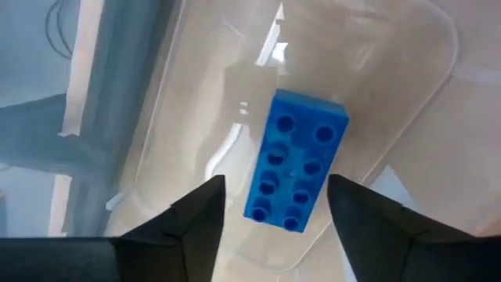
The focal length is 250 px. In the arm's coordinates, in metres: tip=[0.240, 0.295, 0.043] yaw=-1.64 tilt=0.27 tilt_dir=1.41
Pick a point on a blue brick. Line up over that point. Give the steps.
Blue brick: pixel (295, 160)
Where the gripper would land: (277, 183)
Error right in the picture ≈ 0.007 m
Error up in the picture ≈ 0.012 m
Picture right, in the arm's axes = (cos(yaw), sin(yaw)) = (cos(-1.64), sin(-1.64)) = (-0.069, -0.998)
Picture up, in the arm's axes = (-sin(yaw), cos(yaw)) = (0.998, -0.069)
Move = error right * picture right + error up * picture up = 0.007 * (-0.069, -0.998) + 0.012 * (0.998, -0.069) = (0.011, -0.008) m
Goal = tip + move = (0.240, 0.295) + (0.011, -0.008) = (0.251, 0.287) m
Distance to move = sqrt(0.011^2 + (-0.008)^2) = 0.014 m
Lined up before the move (within 0.02 m)? 0.014 < 0.02, so yes
